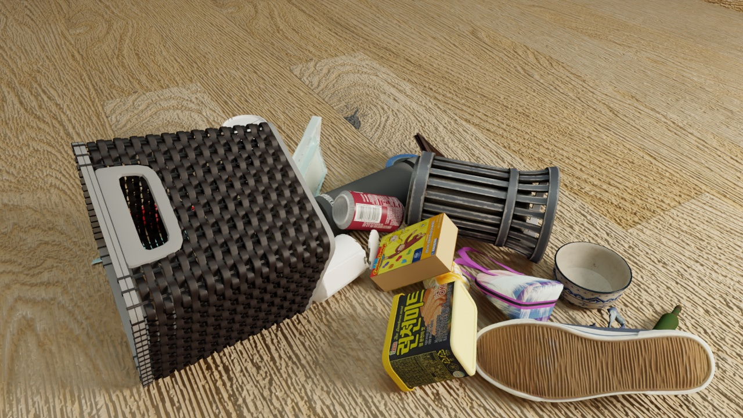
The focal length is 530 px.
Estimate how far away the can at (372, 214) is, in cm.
89.0
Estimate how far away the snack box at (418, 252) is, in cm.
83.7
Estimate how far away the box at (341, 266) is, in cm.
85.2
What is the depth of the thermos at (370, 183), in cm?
98.4
